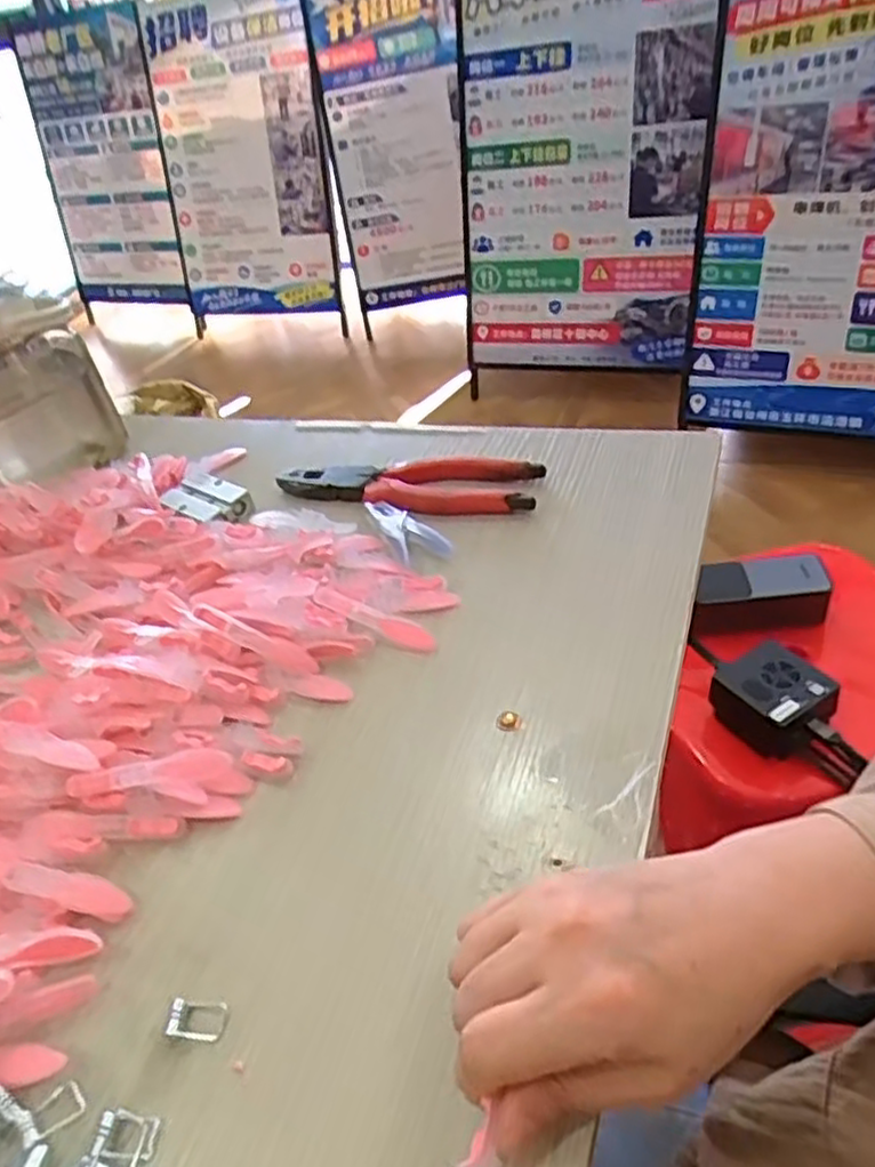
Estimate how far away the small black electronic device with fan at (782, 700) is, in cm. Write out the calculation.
Opposite edges: (712, 674), (807, 740)
True size across the line of sight ≈ 9.6 cm
Size in the image = √((807 - 712)² + (740 - 674)²) = 116 px
Focal length ≈ 800 px
Depth = focal length · true size / size in the image = 800 · 9.6 / 116 = 66.2 cm
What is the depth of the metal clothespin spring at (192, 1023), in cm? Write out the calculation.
Opposite edges: (165, 1020), (229, 1020)
True size across the line of sight ≈ 2.5 cm
Size in the image = 229 - 165 = 64 px
Depth = focal length · true size / size in the image = 800 · 2.5 / 64 = 31.2 cm
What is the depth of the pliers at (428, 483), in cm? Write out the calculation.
Opposite edges: (276, 479), (541, 479)
True size across the line of sight ≈ 18.2 cm
Size in the image = 541 - 276 = 265 px
Depth = focal length · true size / size in the image = 800 · 18.2 / 265 = 54.9 cm
